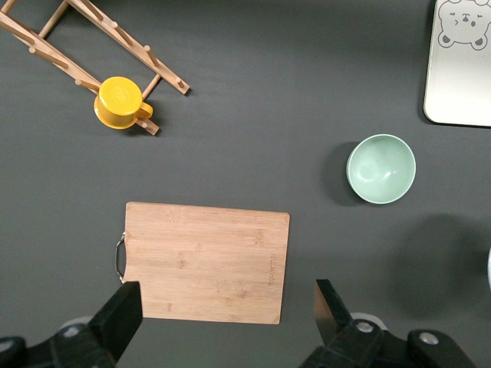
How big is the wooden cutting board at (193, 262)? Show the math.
Real size: about 32.5 cm
Edge pixels: (127, 258), (284, 269)
Apparent size = sqrt((284 - 127)^2 + (269 - 258)^2) = 157 px
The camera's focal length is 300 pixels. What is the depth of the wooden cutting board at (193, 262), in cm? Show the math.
Distance = focal length * real size / apparent size = 300 * 32.5 / 157 = 62.1 cm
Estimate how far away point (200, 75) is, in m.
0.594
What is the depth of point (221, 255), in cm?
61.4
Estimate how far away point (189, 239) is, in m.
0.608
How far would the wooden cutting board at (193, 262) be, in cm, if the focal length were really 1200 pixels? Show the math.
Distance = focal length * real size / apparent size = 1200 * 32.5 / 157 = 248.4 cm
